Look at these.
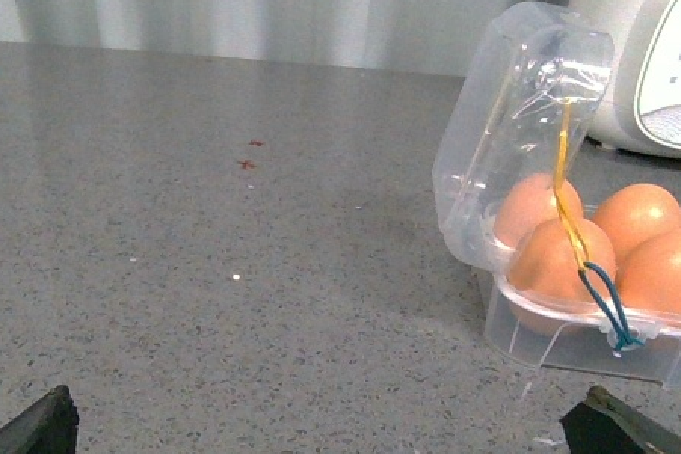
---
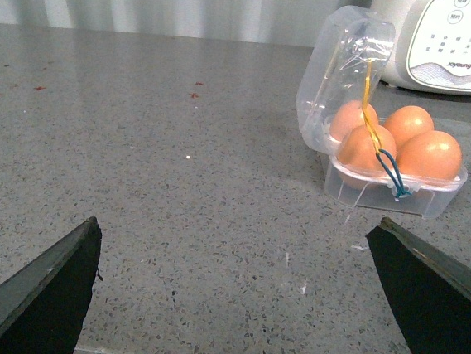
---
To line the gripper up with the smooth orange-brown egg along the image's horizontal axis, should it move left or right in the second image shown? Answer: Right.
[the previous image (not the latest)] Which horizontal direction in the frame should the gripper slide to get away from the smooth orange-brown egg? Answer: Left.
